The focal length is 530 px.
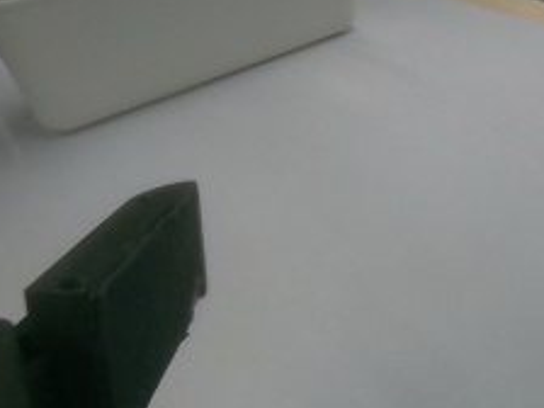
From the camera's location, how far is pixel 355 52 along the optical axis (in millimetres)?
423

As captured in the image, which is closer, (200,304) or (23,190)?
(200,304)

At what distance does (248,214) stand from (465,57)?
0.736ft

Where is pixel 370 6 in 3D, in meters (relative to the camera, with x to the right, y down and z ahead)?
(0.096, -0.193, 0.495)

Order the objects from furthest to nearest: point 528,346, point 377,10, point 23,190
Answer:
1. point 377,10
2. point 23,190
3. point 528,346

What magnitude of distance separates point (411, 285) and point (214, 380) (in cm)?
9.2

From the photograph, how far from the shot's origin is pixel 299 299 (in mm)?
240

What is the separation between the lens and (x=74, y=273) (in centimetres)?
7.1

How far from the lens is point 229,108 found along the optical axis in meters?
0.38

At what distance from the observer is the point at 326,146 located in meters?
0.33

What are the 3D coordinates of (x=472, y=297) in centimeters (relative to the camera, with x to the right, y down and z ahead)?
(8.8, 4.1, 22.2)

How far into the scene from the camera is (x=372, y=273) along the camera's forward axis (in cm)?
24.3

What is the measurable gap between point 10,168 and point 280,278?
8.31 inches

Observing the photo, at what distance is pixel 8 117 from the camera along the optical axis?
16.50 inches

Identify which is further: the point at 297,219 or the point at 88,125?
the point at 88,125

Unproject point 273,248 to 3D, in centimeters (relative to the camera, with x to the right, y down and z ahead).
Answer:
(0.2, 2.2, 26.7)

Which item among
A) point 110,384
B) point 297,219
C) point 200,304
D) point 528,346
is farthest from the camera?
point 297,219

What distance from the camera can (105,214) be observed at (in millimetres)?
309

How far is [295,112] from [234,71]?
0.09 metres

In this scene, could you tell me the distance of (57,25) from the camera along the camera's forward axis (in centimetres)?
34.2

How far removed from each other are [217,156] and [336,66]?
0.13m

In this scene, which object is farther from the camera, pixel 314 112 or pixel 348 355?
pixel 314 112

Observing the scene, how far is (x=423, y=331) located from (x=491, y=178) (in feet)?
0.36
